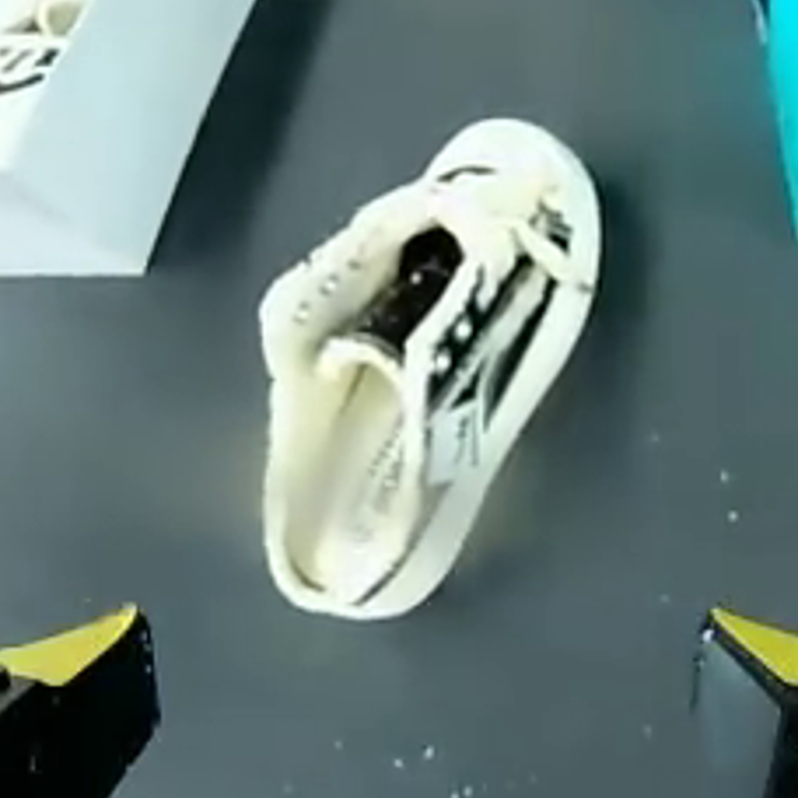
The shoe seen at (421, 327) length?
24.8 centimeters.
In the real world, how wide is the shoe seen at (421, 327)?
12.9 centimeters.
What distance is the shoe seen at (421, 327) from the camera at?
27.9 centimeters.
